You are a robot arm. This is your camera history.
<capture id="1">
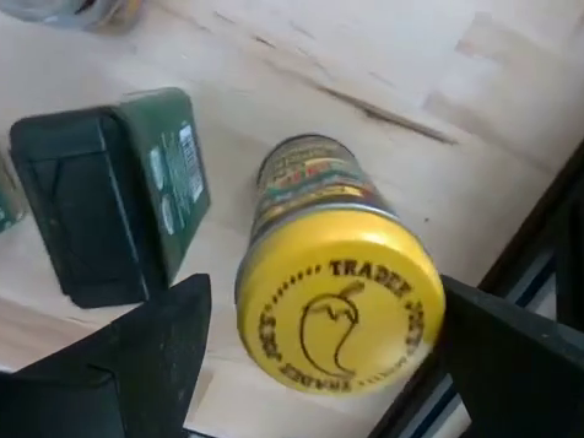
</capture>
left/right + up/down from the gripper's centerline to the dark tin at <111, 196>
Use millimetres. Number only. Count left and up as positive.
57, 25

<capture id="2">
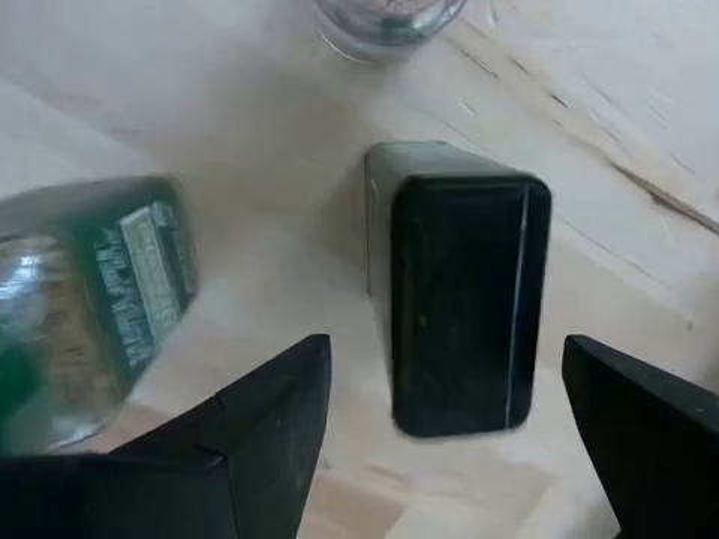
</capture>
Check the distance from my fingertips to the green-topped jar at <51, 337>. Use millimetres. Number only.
77

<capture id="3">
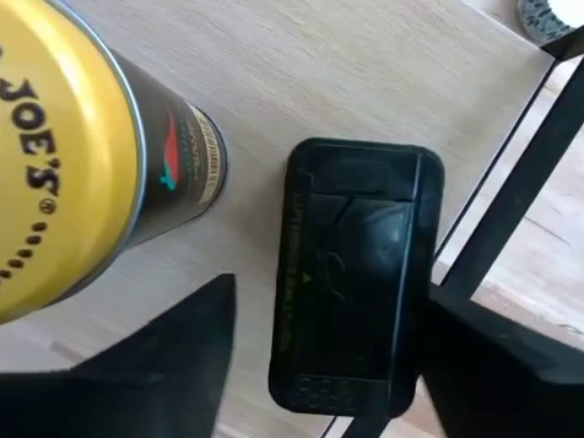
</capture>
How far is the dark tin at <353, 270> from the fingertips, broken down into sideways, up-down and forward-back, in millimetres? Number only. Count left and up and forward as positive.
-4, 16, -19

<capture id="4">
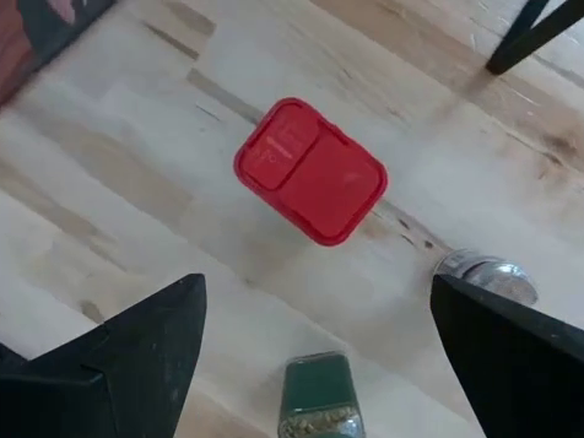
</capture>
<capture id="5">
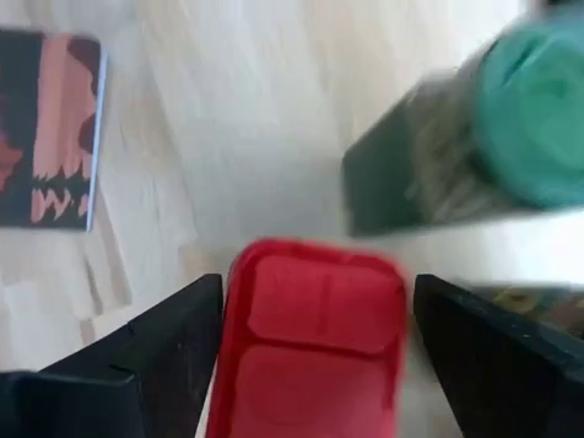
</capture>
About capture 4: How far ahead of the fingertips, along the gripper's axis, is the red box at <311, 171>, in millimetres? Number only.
86

